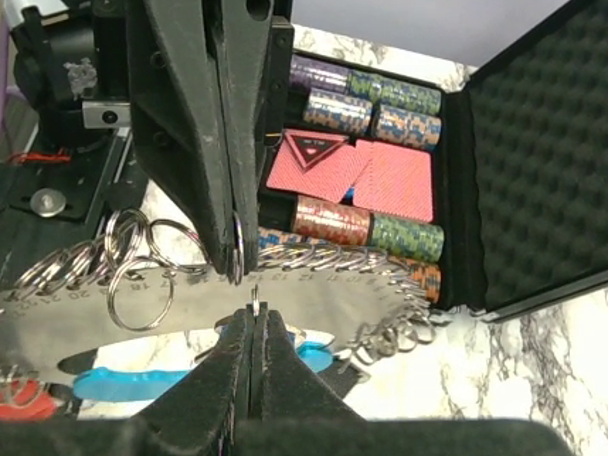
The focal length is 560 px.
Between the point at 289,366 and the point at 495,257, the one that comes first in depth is the point at 289,366.
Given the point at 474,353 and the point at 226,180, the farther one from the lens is the point at 474,353.
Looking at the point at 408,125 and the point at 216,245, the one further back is the point at 408,125.
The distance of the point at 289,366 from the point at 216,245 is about 7 cm.
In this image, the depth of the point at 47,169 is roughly 51 cm.
